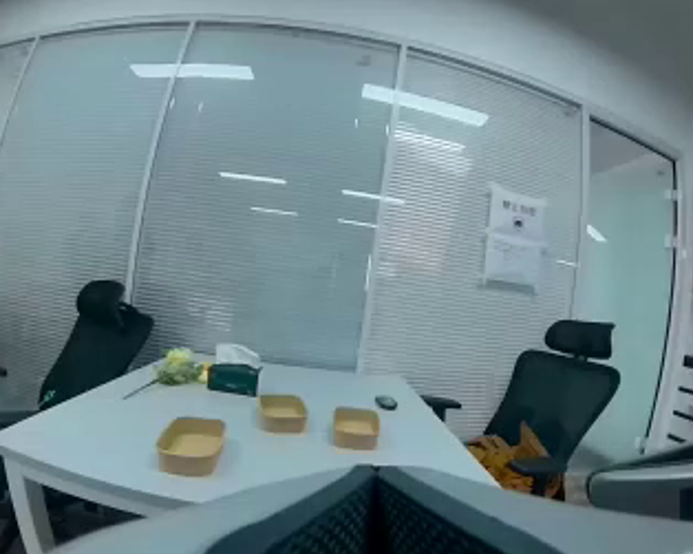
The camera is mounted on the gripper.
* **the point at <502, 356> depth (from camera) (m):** 1.49
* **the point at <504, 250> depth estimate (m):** 1.52
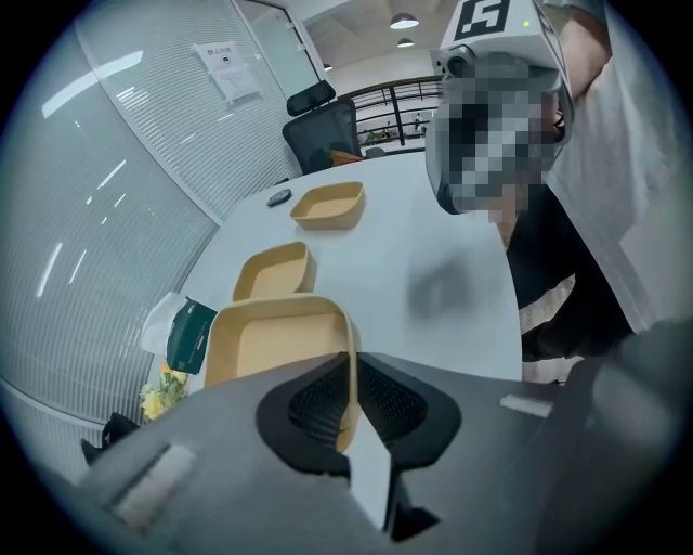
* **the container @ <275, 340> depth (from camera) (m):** 0.15
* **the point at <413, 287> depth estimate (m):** 0.22
